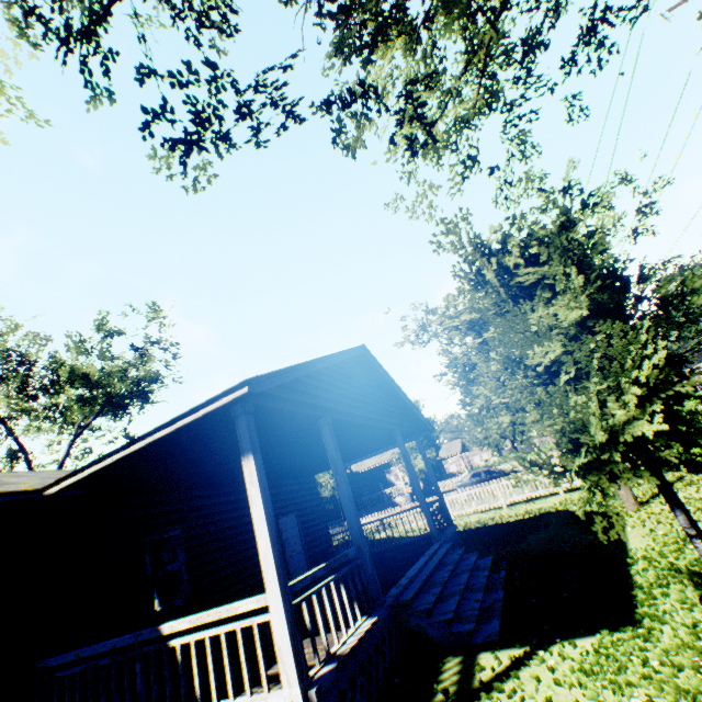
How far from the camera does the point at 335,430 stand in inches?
343

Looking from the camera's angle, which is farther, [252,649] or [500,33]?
[252,649]

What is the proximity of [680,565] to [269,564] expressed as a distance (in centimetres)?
722

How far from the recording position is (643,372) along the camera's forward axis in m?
4.13

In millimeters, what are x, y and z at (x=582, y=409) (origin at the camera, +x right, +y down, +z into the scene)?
(3083, 780, 4664)

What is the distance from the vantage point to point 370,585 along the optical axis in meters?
6.11

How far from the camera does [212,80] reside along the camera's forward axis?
1.19 metres

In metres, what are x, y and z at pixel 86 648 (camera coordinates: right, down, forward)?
(-3.96, 4.45, 5.24)

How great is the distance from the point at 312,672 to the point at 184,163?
17.5 ft

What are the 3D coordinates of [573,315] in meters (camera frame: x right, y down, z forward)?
(3.10, -0.50, 4.91)

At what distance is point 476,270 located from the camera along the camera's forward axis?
6.59 m

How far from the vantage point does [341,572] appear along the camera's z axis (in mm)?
5500

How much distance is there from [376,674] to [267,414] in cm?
420

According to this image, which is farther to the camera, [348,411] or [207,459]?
[348,411]

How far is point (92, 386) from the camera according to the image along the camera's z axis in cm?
2247

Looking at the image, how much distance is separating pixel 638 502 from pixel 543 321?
988 centimetres

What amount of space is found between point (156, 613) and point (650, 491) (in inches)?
603

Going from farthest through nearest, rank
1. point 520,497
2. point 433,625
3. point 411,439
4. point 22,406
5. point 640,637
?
point 22,406 → point 520,497 → point 411,439 → point 433,625 → point 640,637

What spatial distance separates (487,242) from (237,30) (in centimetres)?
557

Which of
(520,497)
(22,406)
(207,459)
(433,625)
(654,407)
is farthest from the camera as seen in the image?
(22,406)

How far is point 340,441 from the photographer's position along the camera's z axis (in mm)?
10258

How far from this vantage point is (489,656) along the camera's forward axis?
209 inches

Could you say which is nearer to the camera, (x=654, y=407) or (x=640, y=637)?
(x=654, y=407)
